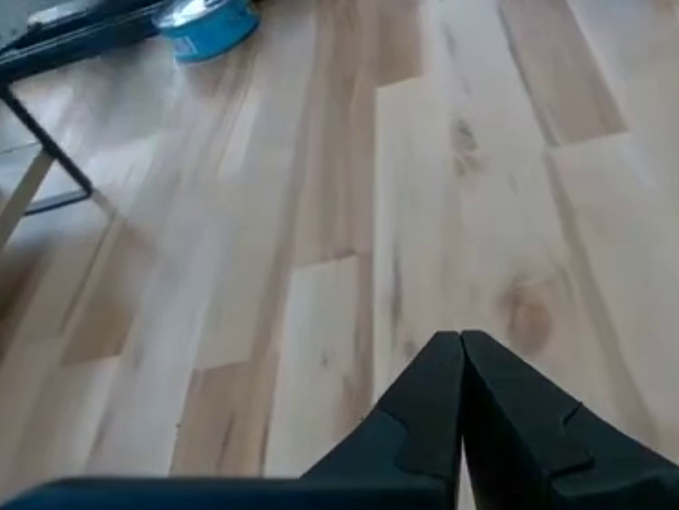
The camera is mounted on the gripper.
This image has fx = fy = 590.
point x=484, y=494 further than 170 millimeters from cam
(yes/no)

No

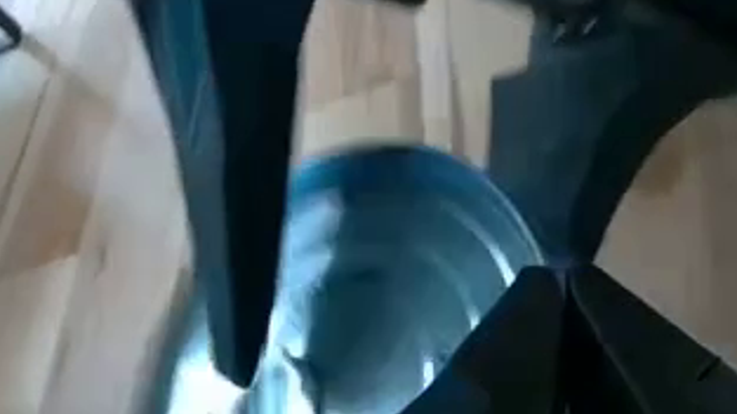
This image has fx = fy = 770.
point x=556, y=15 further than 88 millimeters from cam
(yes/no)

Yes

